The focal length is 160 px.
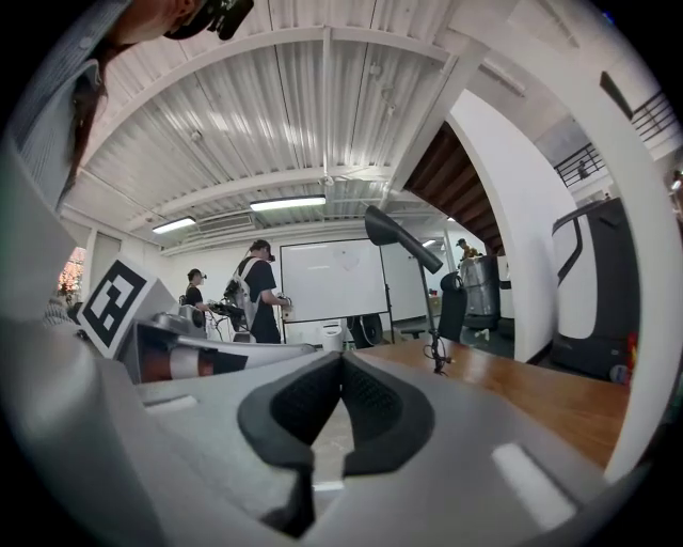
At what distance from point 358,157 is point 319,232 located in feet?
6.06

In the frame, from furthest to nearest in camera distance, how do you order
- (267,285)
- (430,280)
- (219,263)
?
(430,280)
(219,263)
(267,285)

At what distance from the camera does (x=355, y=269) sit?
1.89m

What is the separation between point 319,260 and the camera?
1.88 m

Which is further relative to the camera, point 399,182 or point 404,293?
point 404,293

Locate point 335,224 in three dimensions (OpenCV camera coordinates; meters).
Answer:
(-0.138, -1.035, 3.401)

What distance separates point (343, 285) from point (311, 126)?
1.94 meters

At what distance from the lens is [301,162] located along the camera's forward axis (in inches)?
80.81

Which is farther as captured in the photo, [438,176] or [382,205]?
[382,205]

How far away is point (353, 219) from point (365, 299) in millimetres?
2448

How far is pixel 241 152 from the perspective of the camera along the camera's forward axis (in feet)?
5.36

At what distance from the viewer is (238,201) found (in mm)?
2609

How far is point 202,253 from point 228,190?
2470 millimetres

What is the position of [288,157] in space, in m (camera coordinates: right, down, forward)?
(-0.747, -1.615, 1.923)

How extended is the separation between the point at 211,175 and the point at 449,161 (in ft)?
11.53

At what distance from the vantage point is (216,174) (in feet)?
6.11

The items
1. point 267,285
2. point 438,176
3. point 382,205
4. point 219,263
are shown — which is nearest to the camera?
point 267,285

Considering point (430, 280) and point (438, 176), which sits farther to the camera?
point (430, 280)

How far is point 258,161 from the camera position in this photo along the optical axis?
1876 mm

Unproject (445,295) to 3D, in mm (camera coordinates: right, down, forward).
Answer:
(975, 213, 1362)

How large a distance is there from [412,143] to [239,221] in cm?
325.2

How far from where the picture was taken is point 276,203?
233.7 centimetres

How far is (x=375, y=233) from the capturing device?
543 mm
